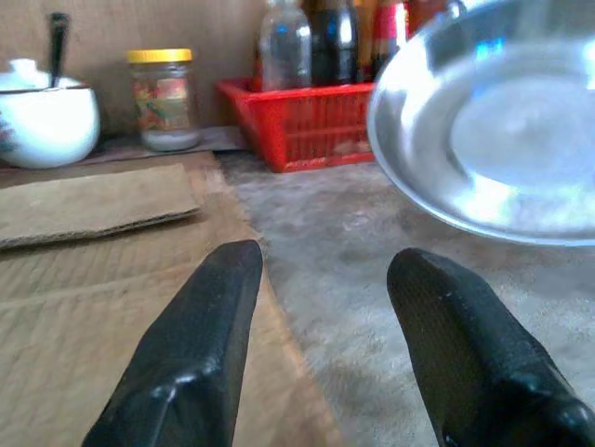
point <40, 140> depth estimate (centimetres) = 41.5
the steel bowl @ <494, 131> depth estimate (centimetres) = 23.8
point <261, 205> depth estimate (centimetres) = 32.7
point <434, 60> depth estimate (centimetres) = 25.3
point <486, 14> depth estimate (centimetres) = 24.1
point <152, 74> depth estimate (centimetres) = 44.6
